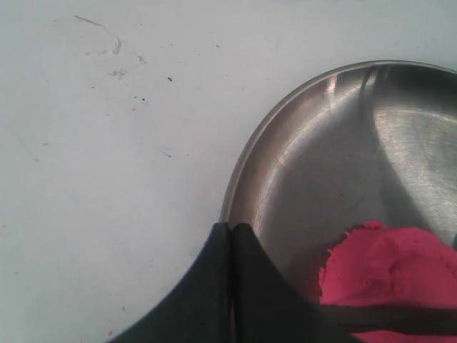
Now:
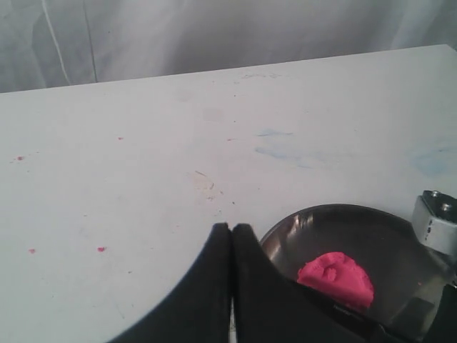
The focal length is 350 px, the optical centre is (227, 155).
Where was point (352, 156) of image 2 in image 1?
out of view
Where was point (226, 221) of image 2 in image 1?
[159, 119]
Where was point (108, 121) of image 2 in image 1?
out of view
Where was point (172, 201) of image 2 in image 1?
[27, 87]
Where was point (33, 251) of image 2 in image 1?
out of view
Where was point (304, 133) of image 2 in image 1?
out of view
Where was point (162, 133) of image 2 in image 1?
out of view
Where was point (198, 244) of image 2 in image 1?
[104, 177]
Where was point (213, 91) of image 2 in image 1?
out of view
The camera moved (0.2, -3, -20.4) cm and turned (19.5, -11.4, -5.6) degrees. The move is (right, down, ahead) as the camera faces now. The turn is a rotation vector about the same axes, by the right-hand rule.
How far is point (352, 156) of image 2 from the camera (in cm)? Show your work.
Same point in image 1: out of view, so can't triangulate
Estimated depth ≈ 48.3 cm
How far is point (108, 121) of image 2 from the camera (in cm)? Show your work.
Same point in image 1: out of view, so can't triangulate
Estimated depth ≈ 46.9 cm
